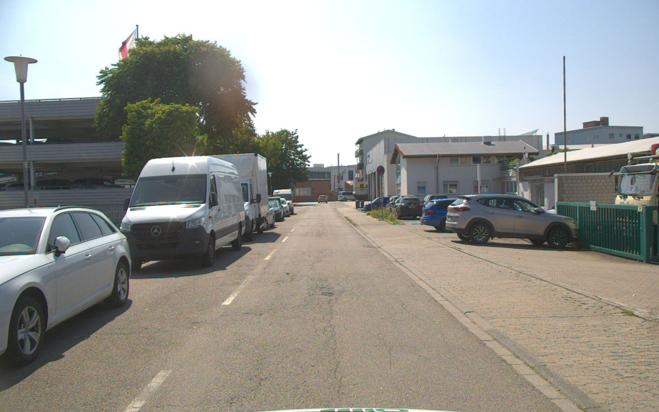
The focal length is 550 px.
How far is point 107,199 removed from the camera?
39.8 meters

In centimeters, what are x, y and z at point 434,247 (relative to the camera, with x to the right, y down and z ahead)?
(314, 134, 1745)

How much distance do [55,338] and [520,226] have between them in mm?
15765

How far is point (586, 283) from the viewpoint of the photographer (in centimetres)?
1041

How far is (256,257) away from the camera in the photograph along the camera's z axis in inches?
623

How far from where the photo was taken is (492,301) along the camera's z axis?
334 inches

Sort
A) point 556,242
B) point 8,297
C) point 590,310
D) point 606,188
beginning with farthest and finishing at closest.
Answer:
point 606,188, point 556,242, point 590,310, point 8,297

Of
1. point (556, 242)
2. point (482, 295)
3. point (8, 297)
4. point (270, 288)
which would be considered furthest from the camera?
point (556, 242)

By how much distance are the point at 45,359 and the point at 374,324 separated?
12.6 feet

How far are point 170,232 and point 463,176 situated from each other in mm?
48457

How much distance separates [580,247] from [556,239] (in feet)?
2.91

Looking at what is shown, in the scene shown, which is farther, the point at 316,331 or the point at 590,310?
the point at 590,310

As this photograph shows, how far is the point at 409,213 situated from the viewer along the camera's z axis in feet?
122

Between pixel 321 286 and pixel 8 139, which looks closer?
pixel 321 286

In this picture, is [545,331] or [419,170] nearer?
[545,331]

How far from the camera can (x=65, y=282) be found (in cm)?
611

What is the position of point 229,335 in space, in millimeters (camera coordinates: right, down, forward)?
(-1305, 1566, 6846)

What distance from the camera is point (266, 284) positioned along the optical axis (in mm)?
10693

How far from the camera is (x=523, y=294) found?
909 centimetres

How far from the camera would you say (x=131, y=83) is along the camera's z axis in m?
33.8

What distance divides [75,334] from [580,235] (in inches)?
670

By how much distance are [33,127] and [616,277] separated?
135 feet

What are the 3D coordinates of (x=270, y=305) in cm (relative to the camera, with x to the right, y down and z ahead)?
(-99, 151, 857)
